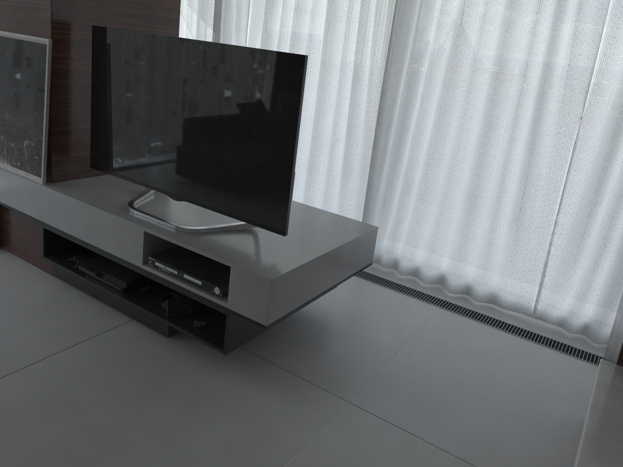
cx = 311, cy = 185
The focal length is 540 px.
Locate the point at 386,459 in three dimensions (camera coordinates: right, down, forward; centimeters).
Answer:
(25, 94, 184)

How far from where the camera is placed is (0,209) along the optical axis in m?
3.00

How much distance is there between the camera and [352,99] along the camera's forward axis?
334 cm

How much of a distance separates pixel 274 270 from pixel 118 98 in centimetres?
119

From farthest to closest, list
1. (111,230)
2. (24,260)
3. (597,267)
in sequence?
1. (24,260)
2. (597,267)
3. (111,230)

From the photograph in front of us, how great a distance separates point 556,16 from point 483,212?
3.57 ft

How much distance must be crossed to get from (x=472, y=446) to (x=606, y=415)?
1125mm

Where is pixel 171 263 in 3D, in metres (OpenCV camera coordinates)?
(-0.58, 0.33, 2.24)

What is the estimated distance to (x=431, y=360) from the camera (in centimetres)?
247

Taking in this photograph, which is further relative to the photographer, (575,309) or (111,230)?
(575,309)

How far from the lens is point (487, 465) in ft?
6.12

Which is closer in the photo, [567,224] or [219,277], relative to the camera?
[219,277]

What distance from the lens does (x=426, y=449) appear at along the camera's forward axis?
6.25 feet

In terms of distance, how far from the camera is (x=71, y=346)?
88.2 inches

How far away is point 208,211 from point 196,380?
780 millimetres

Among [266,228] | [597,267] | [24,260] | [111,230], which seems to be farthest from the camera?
[24,260]

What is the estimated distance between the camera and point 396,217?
3301mm

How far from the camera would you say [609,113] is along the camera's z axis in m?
2.64

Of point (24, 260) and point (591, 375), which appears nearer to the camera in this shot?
point (591, 375)

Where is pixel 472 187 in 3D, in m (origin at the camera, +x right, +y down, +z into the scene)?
(0.90, 0.01, 3.00)

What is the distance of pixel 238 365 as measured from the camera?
88.8 inches

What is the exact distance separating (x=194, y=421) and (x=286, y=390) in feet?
1.28

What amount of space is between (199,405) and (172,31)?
6.77ft
